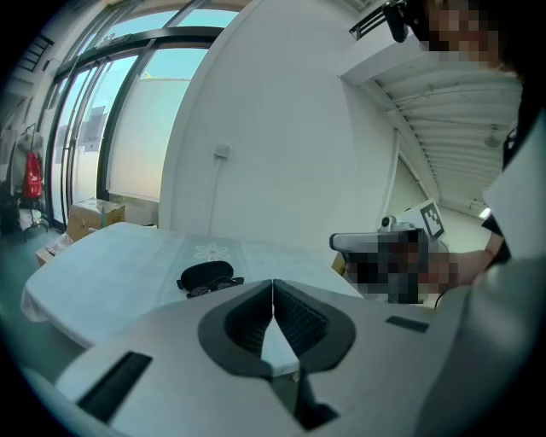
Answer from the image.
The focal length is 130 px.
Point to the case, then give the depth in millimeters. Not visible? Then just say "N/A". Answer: [204, 272], 346 mm
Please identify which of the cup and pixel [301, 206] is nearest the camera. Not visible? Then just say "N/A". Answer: N/A
